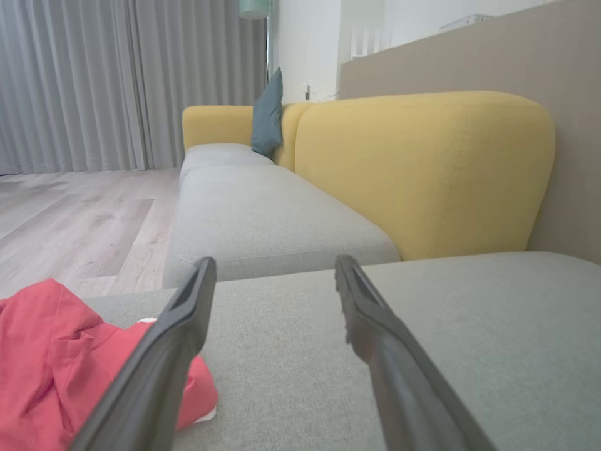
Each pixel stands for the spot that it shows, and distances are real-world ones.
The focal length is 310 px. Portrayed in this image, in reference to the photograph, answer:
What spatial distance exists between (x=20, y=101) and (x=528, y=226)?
4173mm

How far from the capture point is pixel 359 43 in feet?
5.834

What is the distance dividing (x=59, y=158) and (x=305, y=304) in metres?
3.837

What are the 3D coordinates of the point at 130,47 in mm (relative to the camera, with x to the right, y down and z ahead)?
(-1729, -1825, 3003)

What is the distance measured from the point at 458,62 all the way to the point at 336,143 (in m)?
0.452

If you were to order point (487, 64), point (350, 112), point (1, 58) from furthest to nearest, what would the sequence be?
point (1, 58) > point (350, 112) > point (487, 64)

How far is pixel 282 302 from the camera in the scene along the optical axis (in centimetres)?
41.8

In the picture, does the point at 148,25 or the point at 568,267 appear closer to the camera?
the point at 568,267

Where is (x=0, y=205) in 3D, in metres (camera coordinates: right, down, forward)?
(-2.161, -0.150, 1.975)

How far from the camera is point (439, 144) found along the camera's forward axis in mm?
698

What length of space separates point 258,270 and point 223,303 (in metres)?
0.234

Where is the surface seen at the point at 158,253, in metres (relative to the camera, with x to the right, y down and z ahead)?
(-0.670, 0.131, 1.384)

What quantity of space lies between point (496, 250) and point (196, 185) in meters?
0.981

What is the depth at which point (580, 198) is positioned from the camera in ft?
2.366

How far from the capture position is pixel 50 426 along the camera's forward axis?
17.0cm

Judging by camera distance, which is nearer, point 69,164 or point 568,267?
point 568,267

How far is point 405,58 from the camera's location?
1277mm

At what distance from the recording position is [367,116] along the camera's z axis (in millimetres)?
994

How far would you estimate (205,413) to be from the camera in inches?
9.52

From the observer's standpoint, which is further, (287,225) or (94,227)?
(94,227)

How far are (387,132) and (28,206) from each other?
2434mm

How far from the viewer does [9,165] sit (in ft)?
9.700

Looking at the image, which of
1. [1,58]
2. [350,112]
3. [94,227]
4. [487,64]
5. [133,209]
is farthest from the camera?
[1,58]
